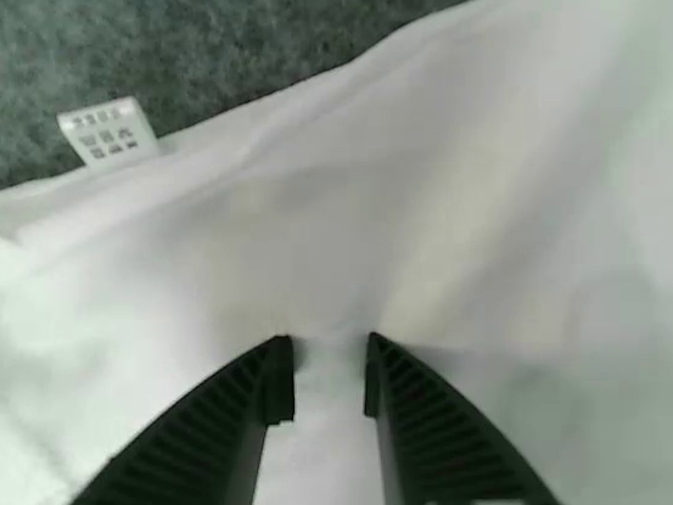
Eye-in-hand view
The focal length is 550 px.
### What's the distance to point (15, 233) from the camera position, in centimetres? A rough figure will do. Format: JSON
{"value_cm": 14}

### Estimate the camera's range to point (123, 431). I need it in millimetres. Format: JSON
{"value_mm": 148}

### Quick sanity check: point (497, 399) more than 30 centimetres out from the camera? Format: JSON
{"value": false}

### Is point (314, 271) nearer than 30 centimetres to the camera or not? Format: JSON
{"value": true}

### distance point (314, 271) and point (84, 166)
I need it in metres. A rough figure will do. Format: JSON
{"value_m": 0.07}

